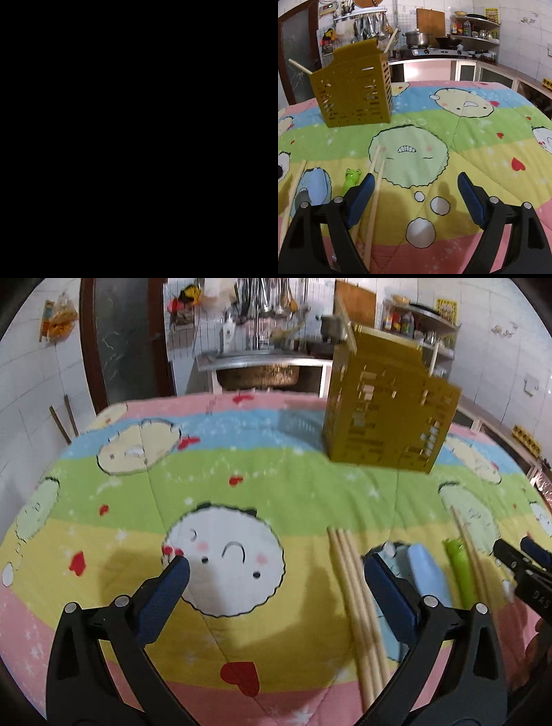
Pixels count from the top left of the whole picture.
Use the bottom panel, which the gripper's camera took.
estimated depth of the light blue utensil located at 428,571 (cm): 12.9
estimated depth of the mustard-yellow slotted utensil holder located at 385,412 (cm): 19.2
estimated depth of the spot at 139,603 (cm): 6.3
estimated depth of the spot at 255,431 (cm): 27.2
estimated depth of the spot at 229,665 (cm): 9.4
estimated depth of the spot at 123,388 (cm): 106.7
